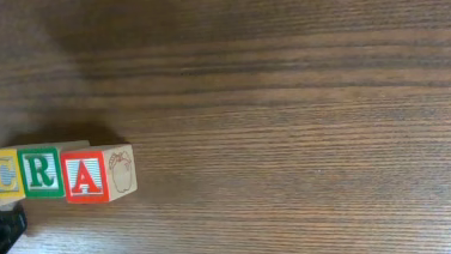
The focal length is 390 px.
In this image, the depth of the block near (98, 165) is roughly 220 mm.
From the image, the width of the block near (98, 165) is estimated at 40 mm.
